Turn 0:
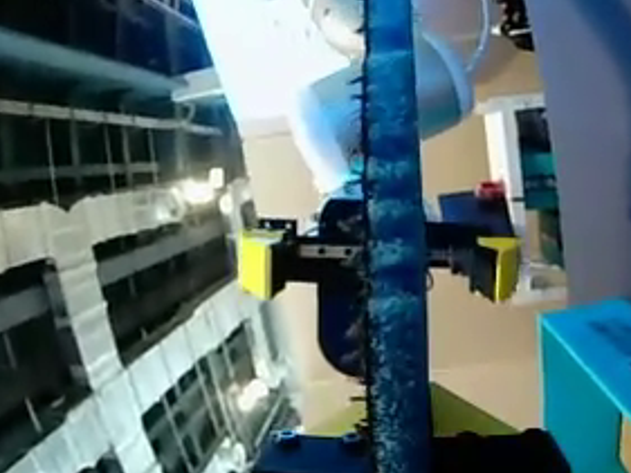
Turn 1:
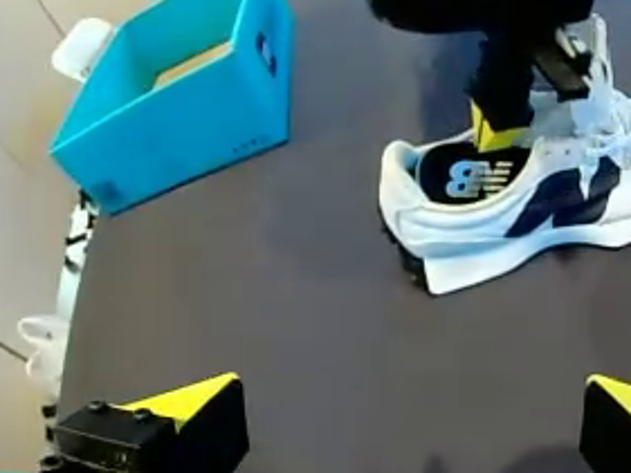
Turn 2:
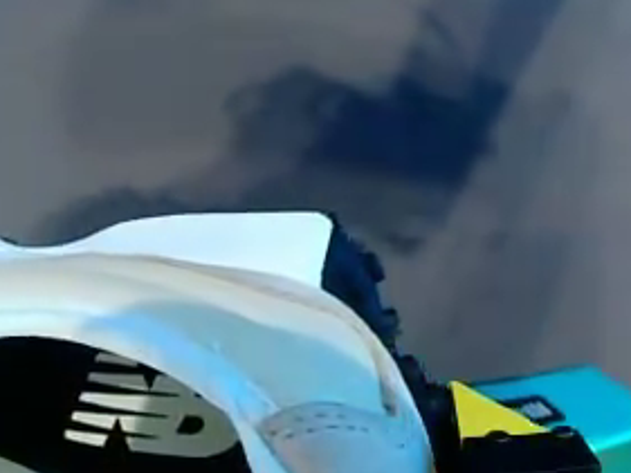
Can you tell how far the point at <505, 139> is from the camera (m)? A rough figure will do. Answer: 0.4m
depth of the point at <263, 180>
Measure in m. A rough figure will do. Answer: 0.4m
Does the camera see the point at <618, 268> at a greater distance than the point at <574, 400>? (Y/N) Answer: Y
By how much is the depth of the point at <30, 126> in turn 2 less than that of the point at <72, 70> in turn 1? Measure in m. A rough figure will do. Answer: 1.2m
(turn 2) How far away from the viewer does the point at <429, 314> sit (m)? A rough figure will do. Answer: 0.4m
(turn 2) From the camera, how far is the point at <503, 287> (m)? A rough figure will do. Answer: 0.4m
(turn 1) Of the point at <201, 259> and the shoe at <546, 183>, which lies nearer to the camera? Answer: the shoe at <546, 183>
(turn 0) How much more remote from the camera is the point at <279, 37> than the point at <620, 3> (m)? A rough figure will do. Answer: 1.4m
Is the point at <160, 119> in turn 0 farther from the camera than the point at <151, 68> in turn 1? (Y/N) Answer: Y
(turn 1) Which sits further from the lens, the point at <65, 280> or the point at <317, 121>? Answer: the point at <65, 280>
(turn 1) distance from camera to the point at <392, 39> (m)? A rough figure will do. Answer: 0.6m
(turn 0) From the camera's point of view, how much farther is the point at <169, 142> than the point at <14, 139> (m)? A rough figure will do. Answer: 2.4m
